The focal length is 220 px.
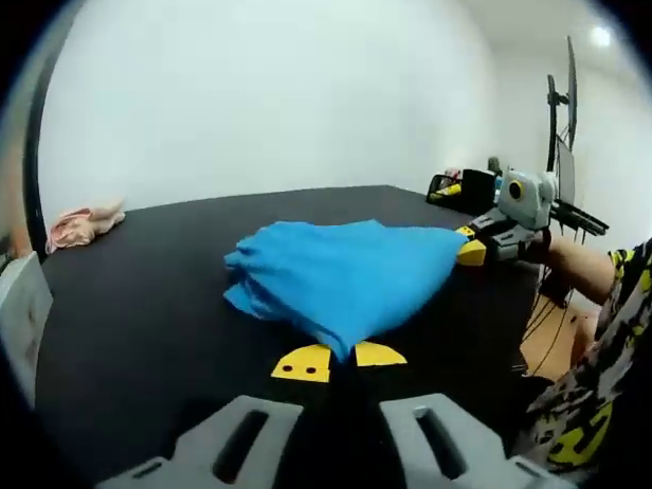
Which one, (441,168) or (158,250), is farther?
(441,168)

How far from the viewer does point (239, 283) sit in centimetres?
19.5

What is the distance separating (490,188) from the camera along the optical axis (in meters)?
0.557

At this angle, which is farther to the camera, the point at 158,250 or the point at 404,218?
the point at 404,218

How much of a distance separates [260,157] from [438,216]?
51.9 centimetres

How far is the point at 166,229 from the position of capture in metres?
0.334

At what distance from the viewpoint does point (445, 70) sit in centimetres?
87.0

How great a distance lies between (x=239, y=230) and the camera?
347 mm

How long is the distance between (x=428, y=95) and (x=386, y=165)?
49.9 cm

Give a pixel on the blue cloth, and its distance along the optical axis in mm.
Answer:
(342, 272), 165 mm

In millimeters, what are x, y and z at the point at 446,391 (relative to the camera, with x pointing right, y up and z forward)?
(74, -92, 103)

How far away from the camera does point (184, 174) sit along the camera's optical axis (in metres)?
0.496

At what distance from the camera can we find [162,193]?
18.79 inches

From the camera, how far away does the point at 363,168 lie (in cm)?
83.3

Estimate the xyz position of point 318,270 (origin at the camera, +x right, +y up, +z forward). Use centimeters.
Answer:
(-0.6, -2.0, 16.8)

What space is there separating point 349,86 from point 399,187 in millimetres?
529

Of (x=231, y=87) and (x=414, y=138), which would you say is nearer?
(x=231, y=87)

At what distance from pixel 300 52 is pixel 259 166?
40.1cm

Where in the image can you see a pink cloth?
[83, 222]

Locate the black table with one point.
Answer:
(141, 306)
